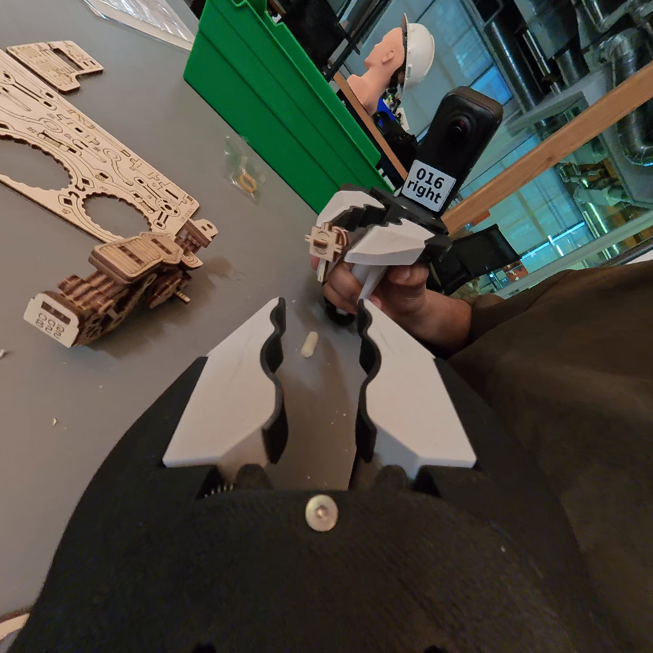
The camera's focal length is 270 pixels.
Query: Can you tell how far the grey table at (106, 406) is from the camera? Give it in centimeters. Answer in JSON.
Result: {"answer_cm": 11.7}
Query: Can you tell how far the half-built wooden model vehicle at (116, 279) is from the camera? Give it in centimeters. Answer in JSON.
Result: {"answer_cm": 10.0}
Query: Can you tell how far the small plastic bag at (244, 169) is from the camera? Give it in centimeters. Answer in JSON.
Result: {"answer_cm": 29.6}
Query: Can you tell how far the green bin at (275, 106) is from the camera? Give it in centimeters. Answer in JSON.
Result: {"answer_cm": 32.2}
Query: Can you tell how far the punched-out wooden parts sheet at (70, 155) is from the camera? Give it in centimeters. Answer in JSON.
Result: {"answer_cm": 16.0}
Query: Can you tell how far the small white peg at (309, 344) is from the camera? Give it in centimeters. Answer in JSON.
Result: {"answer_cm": 23.0}
